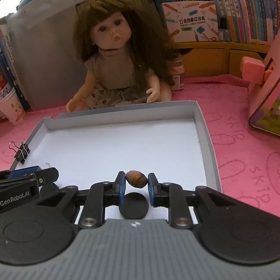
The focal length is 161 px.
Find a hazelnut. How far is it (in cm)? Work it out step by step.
Pixel: (136, 179)
Edge pixels: (128, 171), (144, 186)
Size in the image = sqrt((144 - 128)^2 + (186 - 171)^2) = 22 px
True size: about 2.0 cm
Depth = focal length * true size / size in the image = 161 * 2.0 / 22 = 14.6 cm
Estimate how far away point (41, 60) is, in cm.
33.8
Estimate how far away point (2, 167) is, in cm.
26.7
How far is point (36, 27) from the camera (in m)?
0.278
